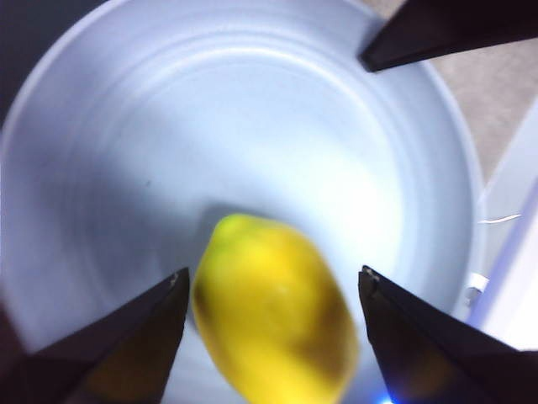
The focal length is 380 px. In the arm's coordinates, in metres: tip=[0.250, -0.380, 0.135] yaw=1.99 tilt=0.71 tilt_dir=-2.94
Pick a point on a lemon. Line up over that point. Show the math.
Lemon: pixel (273, 323)
Going straight down, the gripper lands at: (273, 281)
Gap right in the picture ≈ 0.000 m
Gap up in the picture ≈ -0.014 m
Picture right, in the arm's axes = (cos(yaw), sin(yaw)) = (cos(1.99), sin(1.99)) = (-0.407, 0.913)
Picture up, in the arm's axes = (-sin(yaw), cos(yaw)) = (-0.913, -0.407)
Move = gap right × picture right + gap up × picture up = 0.000 × (-0.407, 0.913) + (-0.014) × (-0.913, -0.407) = (0.013, 0.006) m
Target = tip + move = (0.250, -0.380) + (0.013, 0.006) = (0.263, -0.374) m
Length of the move = √(0.013² + 0.006²) = 0.014 m
Already lined up (within 0.02 m)? 0.014 < 0.02, so yes
